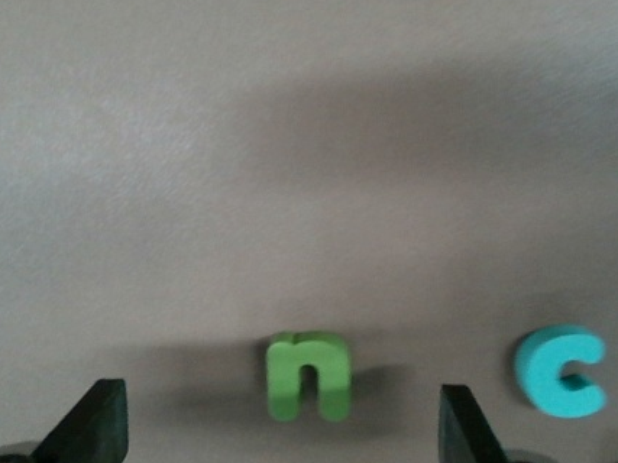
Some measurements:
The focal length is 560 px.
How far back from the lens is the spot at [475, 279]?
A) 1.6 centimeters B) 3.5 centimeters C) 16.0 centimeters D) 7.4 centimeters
C
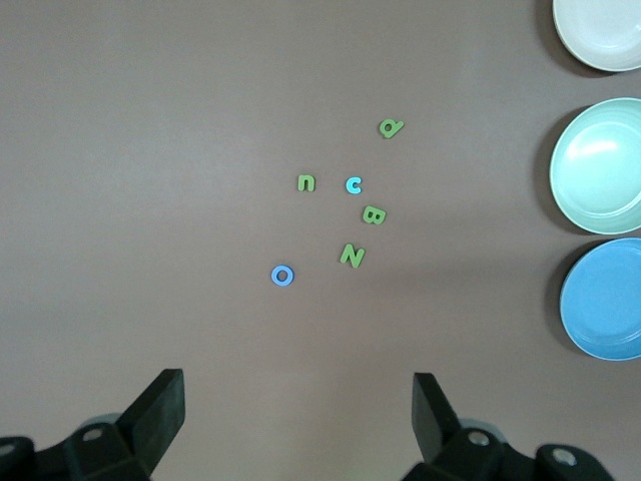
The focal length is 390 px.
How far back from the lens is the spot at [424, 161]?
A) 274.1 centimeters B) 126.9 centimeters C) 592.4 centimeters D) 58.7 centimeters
D
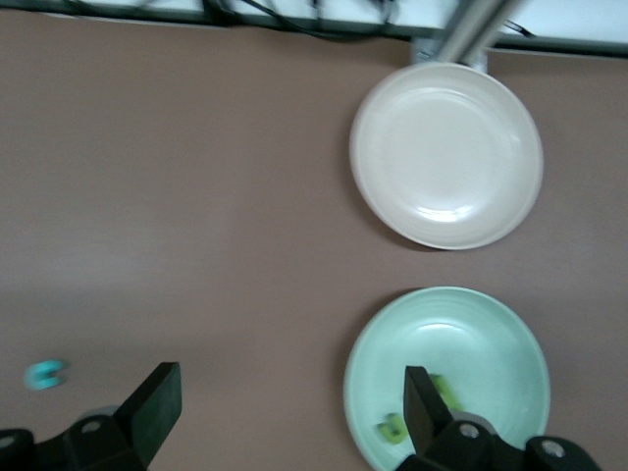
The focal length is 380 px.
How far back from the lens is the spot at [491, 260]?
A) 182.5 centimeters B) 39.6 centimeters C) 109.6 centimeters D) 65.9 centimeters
B
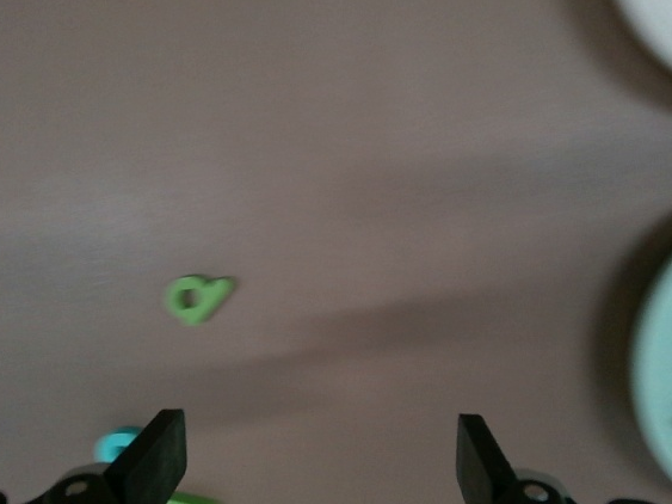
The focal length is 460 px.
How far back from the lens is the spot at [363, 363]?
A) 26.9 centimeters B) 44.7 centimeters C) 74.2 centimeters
A
